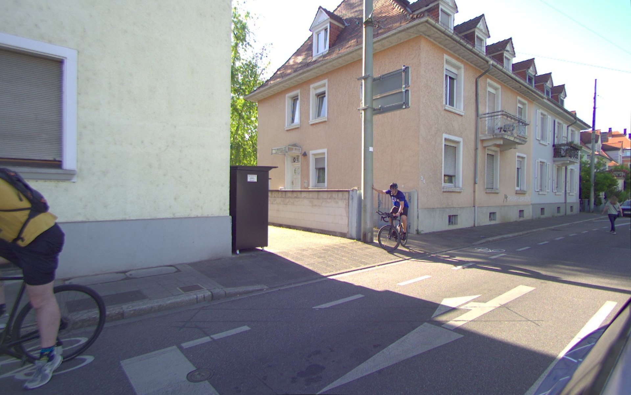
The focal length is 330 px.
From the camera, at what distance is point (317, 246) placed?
28.0ft

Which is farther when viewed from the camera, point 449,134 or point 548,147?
point 548,147

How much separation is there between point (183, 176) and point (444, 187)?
10360mm

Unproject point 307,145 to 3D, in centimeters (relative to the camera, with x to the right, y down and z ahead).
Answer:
(-22, -243, 1714)

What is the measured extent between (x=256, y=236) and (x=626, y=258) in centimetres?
902

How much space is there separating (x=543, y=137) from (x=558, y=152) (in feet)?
8.60

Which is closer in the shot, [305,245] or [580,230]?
[305,245]

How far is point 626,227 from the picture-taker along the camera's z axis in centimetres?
1578

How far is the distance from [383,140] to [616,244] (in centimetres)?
829

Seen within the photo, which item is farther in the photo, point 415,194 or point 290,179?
point 290,179

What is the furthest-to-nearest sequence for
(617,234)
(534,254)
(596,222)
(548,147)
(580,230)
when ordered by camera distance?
(548,147) > (596,222) > (580,230) > (617,234) > (534,254)

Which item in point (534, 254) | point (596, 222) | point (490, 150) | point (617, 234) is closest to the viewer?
point (534, 254)

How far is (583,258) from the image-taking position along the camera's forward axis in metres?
7.89

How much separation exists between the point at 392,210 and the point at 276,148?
9932 mm

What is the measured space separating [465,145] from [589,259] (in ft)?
24.5

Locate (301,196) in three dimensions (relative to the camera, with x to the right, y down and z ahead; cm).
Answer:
(-36, 11, 1201)

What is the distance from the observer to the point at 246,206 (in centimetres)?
756

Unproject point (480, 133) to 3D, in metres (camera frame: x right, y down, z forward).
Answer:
(7.99, -2.71, 15.37)

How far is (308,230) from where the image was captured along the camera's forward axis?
1144 cm

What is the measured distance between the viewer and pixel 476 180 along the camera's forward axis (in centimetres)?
1513

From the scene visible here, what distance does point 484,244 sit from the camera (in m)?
10.2

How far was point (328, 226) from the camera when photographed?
1085 cm

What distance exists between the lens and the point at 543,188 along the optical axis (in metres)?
21.4
